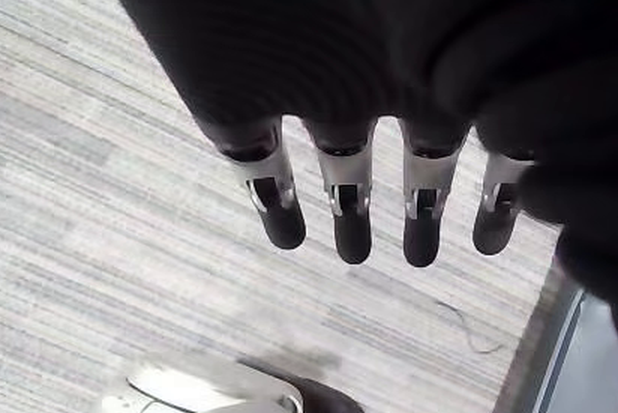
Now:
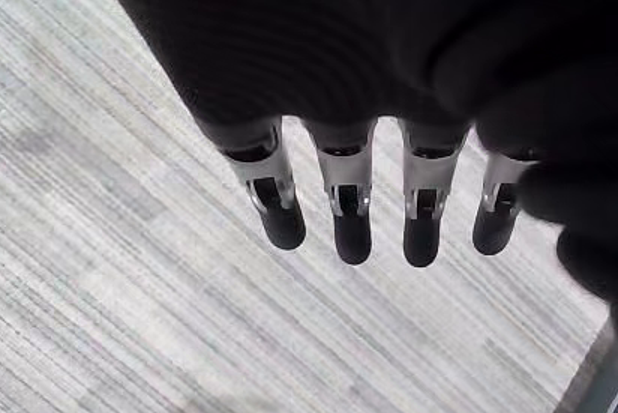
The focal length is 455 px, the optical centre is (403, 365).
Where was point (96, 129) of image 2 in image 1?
[20, 86]
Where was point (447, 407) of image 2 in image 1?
[447, 266]
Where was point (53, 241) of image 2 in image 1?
[28, 212]
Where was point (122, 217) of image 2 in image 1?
[78, 168]
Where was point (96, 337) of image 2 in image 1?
[102, 290]
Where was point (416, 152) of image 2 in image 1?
on the gripper
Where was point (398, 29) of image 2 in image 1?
on the gripper
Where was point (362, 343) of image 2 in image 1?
hidden
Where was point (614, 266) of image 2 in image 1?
on the gripper
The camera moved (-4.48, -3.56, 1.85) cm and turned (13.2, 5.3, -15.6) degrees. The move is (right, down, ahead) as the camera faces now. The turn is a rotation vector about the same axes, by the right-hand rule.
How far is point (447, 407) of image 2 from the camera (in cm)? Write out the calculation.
Same point in image 1: (447, 266)
Lens distortion: small
With the camera's turn undone = (447, 266) rotated by (-13.2, -5.3, 15.6) degrees = (415, 381)
Shift in x = 415 - 447 = -32 px
Pixels from centre = 415 - 403 = 12 px
Depth = (focal length × move right - pixels from centre × move ahead) / shift = (455 × (-4.48) - 12 × 1.85) / (-32) = (-2038.4 - 22.2) / (-32) = -2060.6 / (-32) = 64.4 cm
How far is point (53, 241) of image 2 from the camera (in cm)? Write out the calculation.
Same point in image 1: (28, 212)
Lens distortion: small
With the camera's turn undone = (28, 212) rotated by (-13.2, -5.3, 15.6) degrees = (27, 215)
Shift in x = 27 - 53 = -26 px
Pixels from centre = 27 - 403 = -376 px
Depth = (focal length × move right - pixels from centre × move ahead) / shift = (455 × (-4.48) - (-376) × 1.85) / (-26) = (-2038.4 - (-695.6)) / (-26) = -1342.8 / (-26) = 51.6 cm
